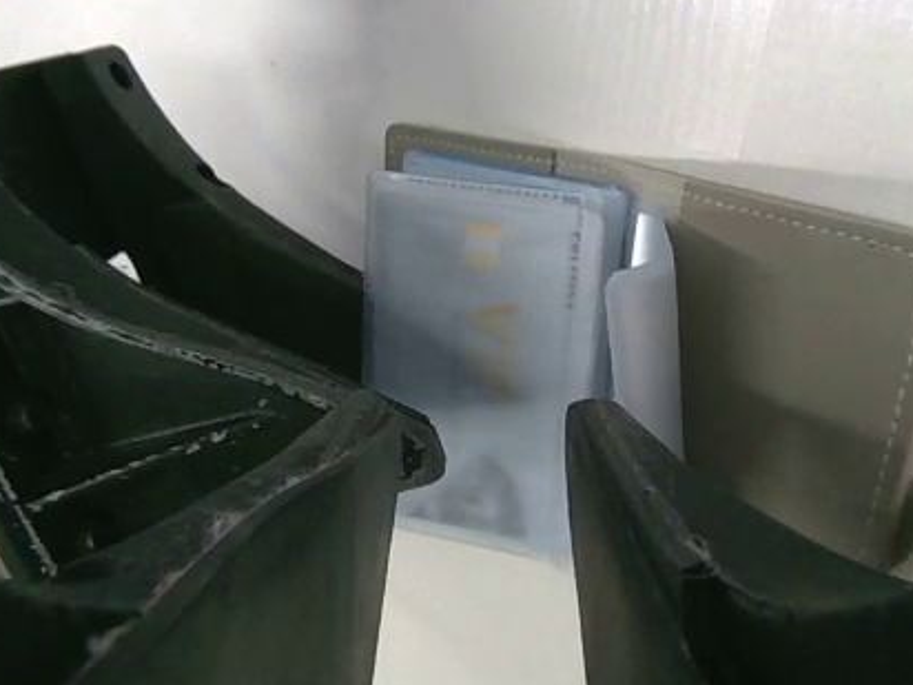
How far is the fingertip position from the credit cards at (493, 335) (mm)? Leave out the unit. 54
